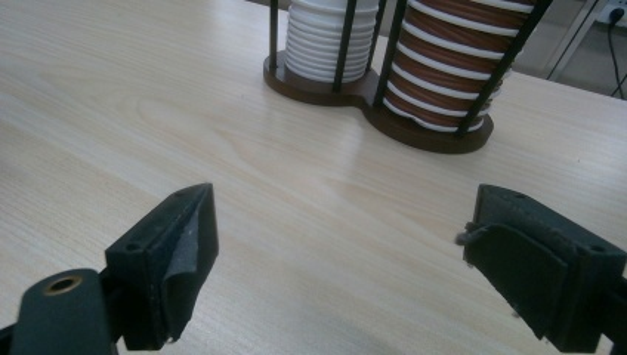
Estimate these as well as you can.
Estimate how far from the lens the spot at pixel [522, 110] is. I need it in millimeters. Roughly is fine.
317 mm.
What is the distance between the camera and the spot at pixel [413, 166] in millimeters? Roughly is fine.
217 mm.
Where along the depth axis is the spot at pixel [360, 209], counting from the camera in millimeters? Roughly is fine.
178 mm.
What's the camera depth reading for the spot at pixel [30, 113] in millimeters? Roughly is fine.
210 mm.
